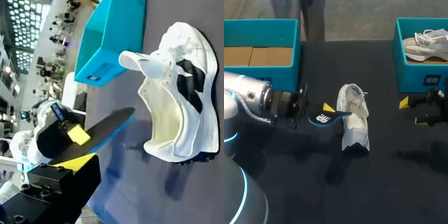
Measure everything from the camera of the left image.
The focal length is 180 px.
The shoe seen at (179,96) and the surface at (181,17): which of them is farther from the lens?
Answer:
surface at (181,17)
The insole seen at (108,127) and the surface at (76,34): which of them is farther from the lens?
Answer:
surface at (76,34)
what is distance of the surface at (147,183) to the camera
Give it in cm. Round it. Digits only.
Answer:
45
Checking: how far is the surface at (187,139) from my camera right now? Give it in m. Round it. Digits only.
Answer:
0.25
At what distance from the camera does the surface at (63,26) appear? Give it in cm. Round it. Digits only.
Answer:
665
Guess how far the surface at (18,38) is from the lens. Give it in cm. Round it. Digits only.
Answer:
697
